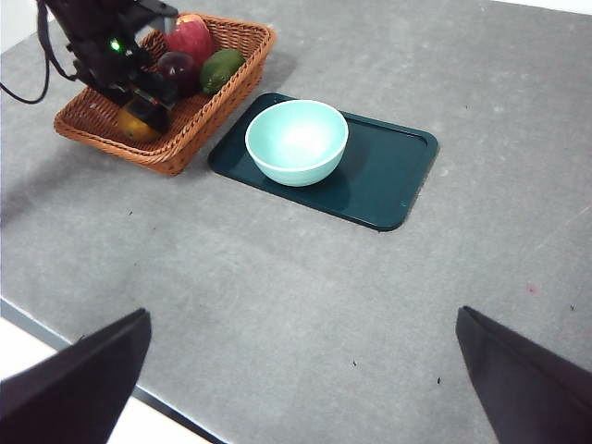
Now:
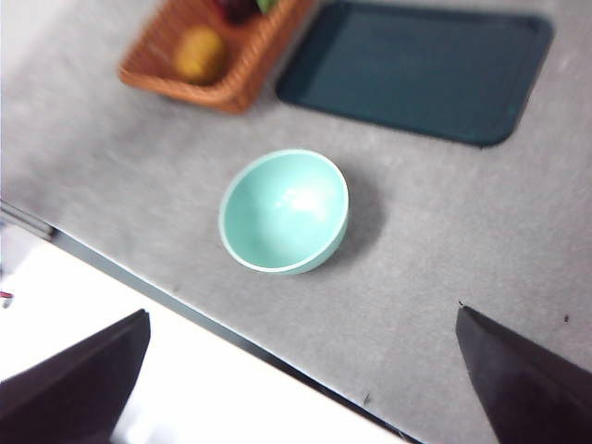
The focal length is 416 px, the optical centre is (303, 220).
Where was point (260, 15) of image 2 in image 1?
[203, 94]
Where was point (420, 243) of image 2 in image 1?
[324, 308]
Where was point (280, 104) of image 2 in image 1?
[211, 172]
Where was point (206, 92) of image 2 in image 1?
[141, 151]
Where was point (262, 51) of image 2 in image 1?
[200, 124]
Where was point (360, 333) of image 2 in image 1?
[263, 389]
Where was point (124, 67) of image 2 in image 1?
[62, 118]
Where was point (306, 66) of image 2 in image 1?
[239, 143]
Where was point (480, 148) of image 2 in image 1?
[378, 231]
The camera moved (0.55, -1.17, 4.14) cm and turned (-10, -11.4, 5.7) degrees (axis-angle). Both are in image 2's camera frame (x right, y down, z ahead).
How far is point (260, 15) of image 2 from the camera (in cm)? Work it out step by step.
Match in image 1: (203, 94)
Lens distortion: small
Corrected for the turn = (203, 94) rotated by (10, 11.4, -5.7) degrees = (268, 22)
Parallax in x = 268 - 260 = 8 px, too small to triangulate
Depth ~ 55.5 cm
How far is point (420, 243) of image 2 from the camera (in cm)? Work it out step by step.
Match in image 1: (324, 308)
Lens distortion: small
Corrected for the turn = (324, 308) rotated by (10, 11.4, -5.7) degrees = (413, 229)
Parallax in y = 229 - 243 = -14 px
Pixels from centre = 229 - 220 = 9 px
Depth = (focal length * move down - pixels from centre * move ahead) / parallax = (416 * (-1.17) - 9 * 4.14) / (-14) = (-486.72 - 37.26) / (-14) = -523.98 / (-14) = 37.4 cm
